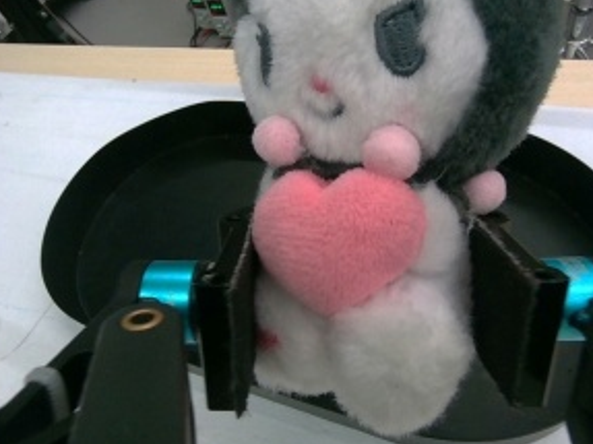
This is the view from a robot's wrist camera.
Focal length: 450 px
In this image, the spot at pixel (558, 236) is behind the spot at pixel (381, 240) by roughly 135 mm.
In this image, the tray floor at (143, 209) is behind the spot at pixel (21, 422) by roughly 232 mm.
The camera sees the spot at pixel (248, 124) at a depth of 290 mm.
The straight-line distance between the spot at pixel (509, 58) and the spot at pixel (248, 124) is 231 mm.
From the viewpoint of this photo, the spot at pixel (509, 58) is 71 mm away.
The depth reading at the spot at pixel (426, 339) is 77 mm.
